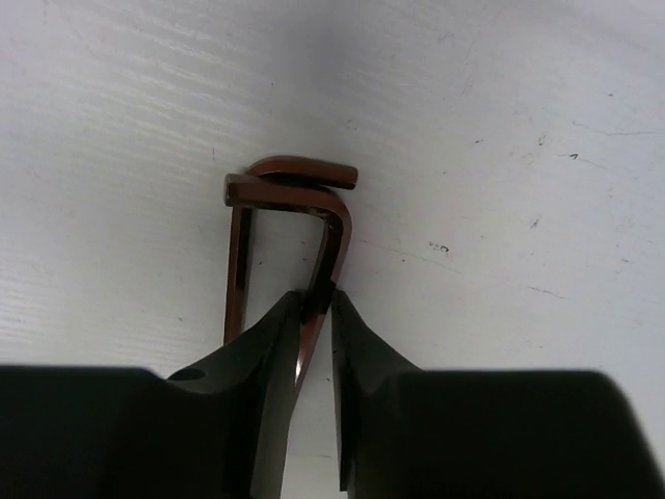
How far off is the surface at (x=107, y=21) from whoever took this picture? about 0.094m
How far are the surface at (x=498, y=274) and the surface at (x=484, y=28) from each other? about 0.079m
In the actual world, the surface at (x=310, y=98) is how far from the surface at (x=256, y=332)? about 0.062m
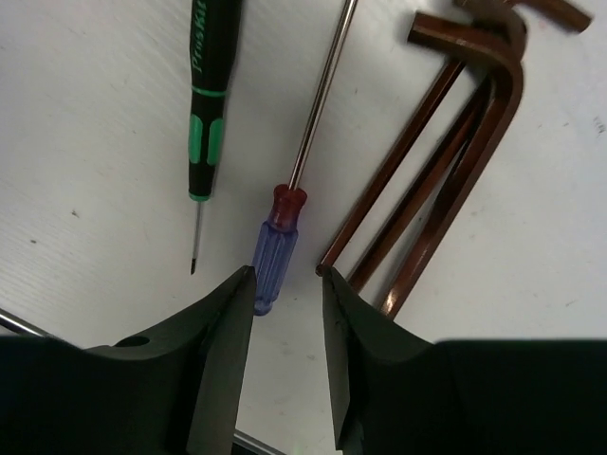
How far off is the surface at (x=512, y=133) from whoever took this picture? about 0.149m
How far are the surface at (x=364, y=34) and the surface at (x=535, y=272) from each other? about 0.144m
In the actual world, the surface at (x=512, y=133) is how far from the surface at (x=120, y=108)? about 0.161m
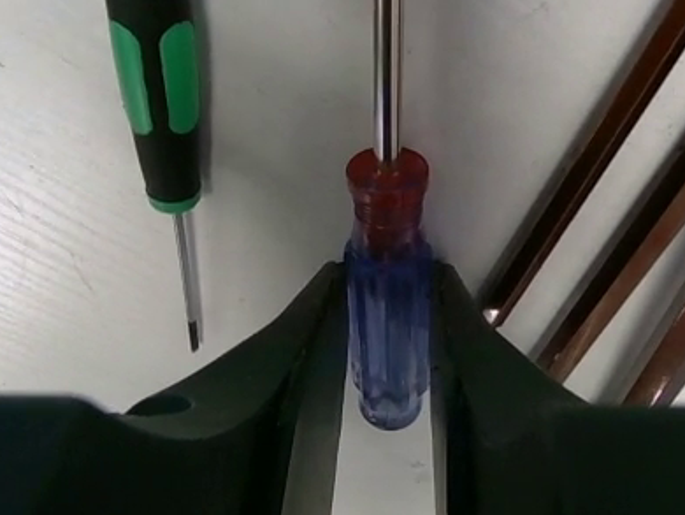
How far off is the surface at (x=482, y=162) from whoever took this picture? about 0.124m
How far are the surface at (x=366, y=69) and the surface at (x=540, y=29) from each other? about 0.029m
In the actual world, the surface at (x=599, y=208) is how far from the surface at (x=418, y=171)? about 0.036m
